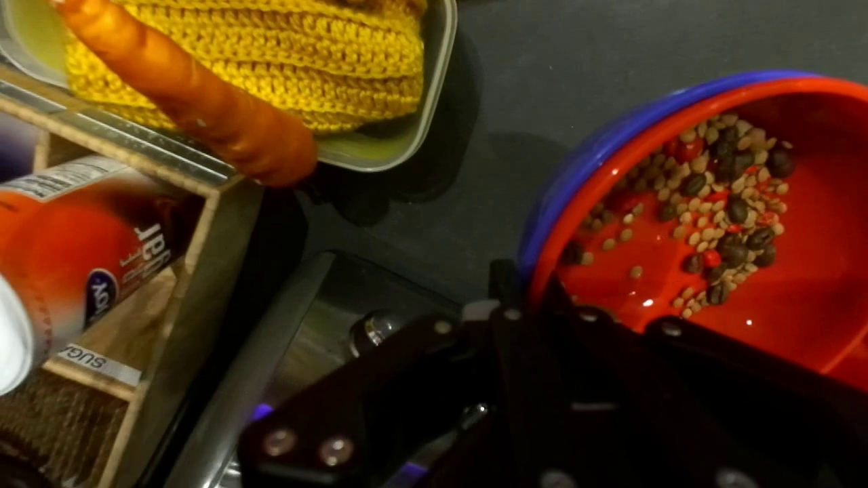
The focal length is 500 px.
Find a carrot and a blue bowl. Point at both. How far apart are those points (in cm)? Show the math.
Carrot: at (224, 122), depth ≈ 19.5 cm
Blue bowl: at (582, 155), depth ≈ 14.0 cm
Offset in the image plane ≈ 12.6 cm
Depth offset = 19.5 − 14.0 = 5.5 cm
Straight-line distance = √(offset in the image plane² + depth offset²) = √(12.6² + 5.5²) = 13.7 cm
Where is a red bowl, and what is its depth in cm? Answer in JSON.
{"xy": [807, 271], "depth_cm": 18.5}
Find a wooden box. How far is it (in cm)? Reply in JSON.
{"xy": [197, 250], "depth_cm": 27.5}
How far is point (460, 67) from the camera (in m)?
0.32
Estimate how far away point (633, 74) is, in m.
0.31
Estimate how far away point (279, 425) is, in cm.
8.8
